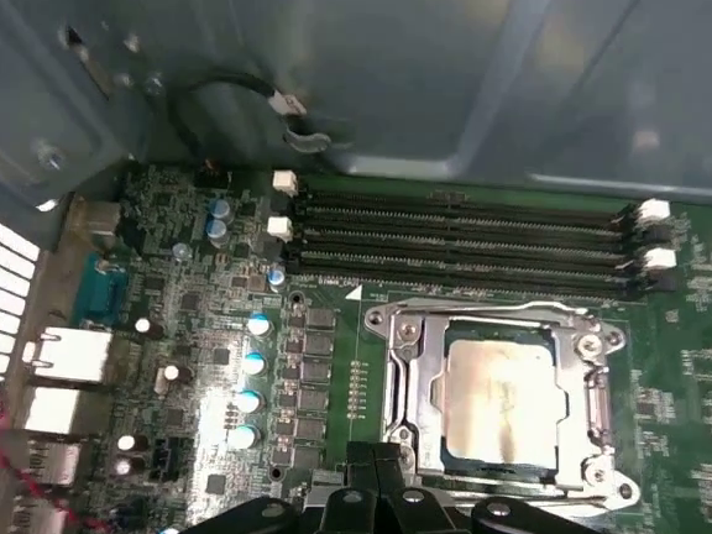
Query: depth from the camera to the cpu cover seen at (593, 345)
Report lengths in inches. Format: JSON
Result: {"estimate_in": 7.4}
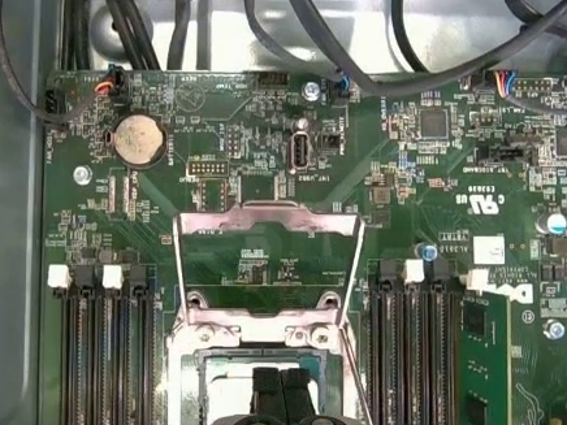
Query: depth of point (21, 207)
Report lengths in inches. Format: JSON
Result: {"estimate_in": 7.6}
